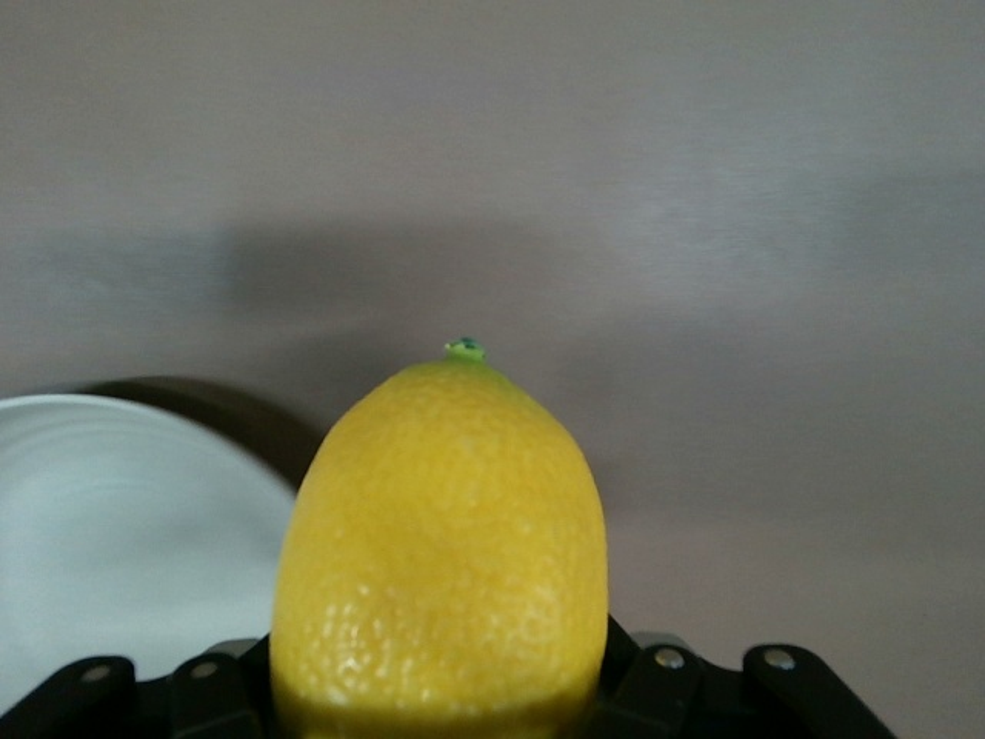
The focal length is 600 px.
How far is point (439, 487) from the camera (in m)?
0.10
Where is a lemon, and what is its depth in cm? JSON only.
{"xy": [442, 596], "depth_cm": 9.5}
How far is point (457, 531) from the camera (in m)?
0.10
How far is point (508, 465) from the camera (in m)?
0.11
